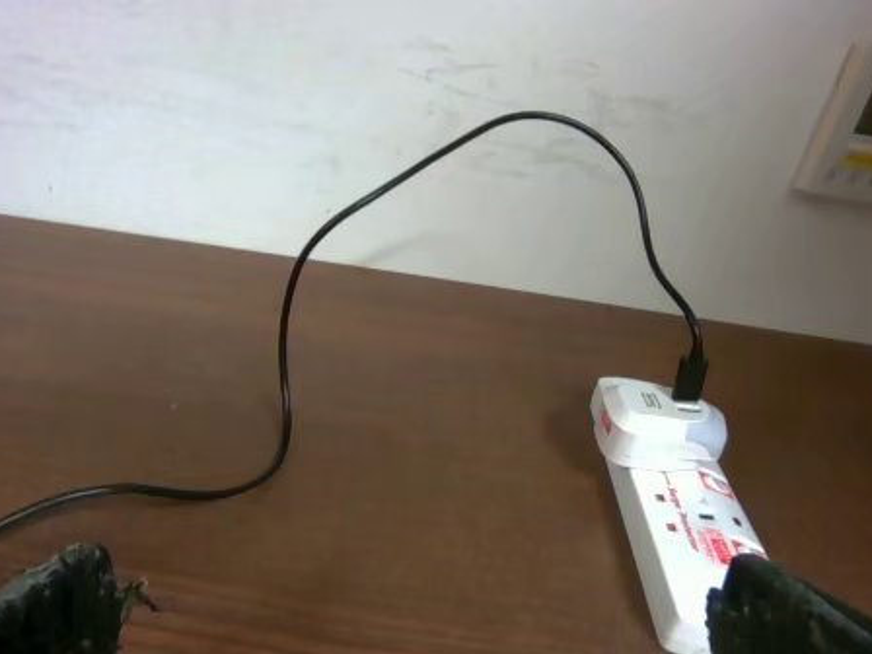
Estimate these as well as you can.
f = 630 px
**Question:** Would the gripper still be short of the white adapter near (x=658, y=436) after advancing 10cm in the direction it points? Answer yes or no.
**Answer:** yes

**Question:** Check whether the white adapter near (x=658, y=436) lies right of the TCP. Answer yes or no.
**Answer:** yes

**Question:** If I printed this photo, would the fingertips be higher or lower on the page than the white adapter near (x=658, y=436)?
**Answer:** lower

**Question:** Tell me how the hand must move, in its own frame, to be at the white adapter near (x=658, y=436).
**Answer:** 13.2cm to the right; 12.3cm down; 23.4cm forward

